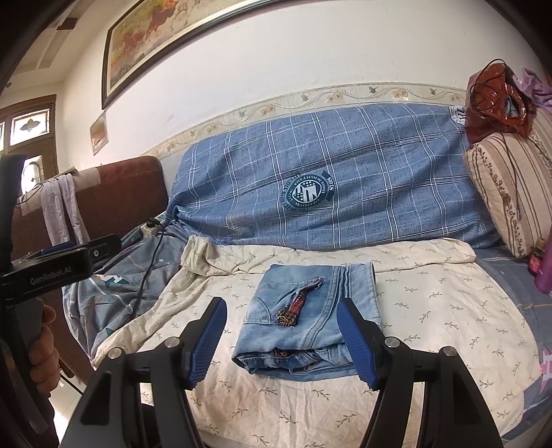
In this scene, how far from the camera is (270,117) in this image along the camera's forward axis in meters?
0.82

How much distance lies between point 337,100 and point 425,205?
0.58 meters

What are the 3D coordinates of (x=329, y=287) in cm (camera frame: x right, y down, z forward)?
(8.0, 7.3, 33.0)

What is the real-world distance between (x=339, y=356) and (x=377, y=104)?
734 mm

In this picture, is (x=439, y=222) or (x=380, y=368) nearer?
(x=380, y=368)

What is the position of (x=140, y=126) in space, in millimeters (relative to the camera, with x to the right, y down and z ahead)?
(-896, -744, 985)

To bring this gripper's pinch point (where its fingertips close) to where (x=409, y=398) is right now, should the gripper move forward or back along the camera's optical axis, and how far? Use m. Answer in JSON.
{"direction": "back", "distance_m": 0.084}

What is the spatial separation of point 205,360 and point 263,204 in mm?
559

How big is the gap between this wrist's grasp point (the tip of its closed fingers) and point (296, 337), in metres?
0.14

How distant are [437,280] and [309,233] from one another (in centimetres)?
35.5

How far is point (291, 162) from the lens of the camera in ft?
1.98

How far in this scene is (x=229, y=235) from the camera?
2.162 feet

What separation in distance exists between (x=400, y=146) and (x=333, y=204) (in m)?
0.28

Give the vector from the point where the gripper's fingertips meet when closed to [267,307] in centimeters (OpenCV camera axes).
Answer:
(-2.0, 6.3, 18.4)

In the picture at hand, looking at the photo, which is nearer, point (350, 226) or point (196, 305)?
point (196, 305)

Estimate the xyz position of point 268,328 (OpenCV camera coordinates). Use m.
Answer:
(-0.016, 0.116, 0.268)

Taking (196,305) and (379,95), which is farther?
(379,95)

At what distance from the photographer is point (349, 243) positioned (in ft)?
1.74

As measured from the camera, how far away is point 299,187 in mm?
596

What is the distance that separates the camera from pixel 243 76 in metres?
0.76

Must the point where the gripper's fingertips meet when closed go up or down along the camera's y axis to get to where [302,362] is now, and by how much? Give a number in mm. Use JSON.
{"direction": "down", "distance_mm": 114}

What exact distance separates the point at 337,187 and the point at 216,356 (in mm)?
501

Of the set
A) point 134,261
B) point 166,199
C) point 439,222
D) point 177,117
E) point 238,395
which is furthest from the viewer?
point 166,199

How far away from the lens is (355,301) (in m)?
0.29

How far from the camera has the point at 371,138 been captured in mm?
516

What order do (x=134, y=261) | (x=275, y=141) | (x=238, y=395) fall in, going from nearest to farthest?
(x=238, y=395), (x=134, y=261), (x=275, y=141)

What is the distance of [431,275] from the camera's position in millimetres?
342
